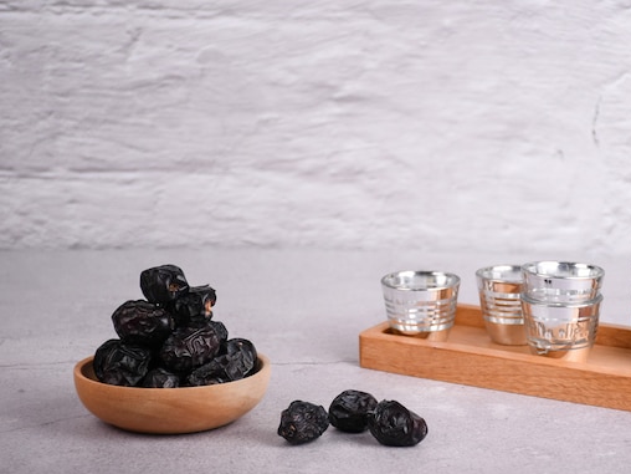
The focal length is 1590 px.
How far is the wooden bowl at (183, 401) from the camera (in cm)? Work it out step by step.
Edges: (74, 387), (269, 383)
True size ≈ 10.8 cm
Apparent size = √((269 - 74)² + (387 - 383)²) = 195 px
Depth = focal length × true size / apparent size = 1590 × 10.8 / 195 = 88.1 cm
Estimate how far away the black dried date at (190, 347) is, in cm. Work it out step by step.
Edges: (162, 363), (219, 334)
True size ≈ 3.6 cm
Apparent size = √((219 - 162)² + (363 - 334)²) = 64 px
Depth = focal length × true size / apparent size = 1590 × 3.6 / 64 = 89.4 cm
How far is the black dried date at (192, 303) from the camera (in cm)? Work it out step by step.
Edges: (168, 305), (214, 305)
True size ≈ 2.6 cm
Apparent size = 214 - 168 = 46 px
Depth = focal length × true size / apparent size = 1590 × 2.6 / 46 = 89.9 cm
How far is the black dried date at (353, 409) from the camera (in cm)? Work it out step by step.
Edges: (328, 410), (374, 409)
True size ≈ 2.6 cm
Apparent size = √((374 - 328)² + (410 - 409)²) = 46 px
Depth = focal length × true size / apparent size = 1590 × 2.6 / 46 = 89.9 cm
